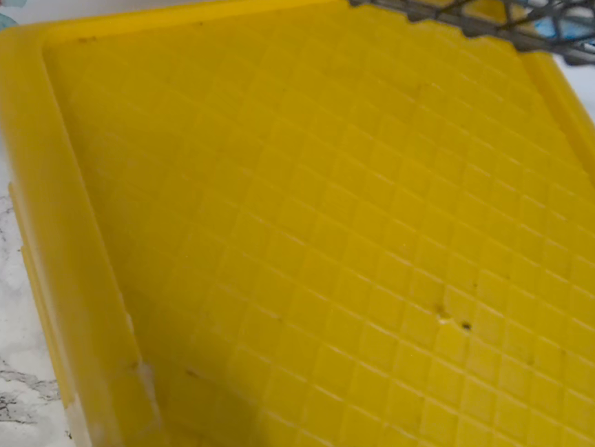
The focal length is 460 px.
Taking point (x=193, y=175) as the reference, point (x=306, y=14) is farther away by 3.8 centimetres.
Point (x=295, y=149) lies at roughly 13.2 centimetres from the camera.
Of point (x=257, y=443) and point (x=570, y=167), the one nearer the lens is point (x=257, y=443).
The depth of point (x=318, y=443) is 10.7 centimetres.
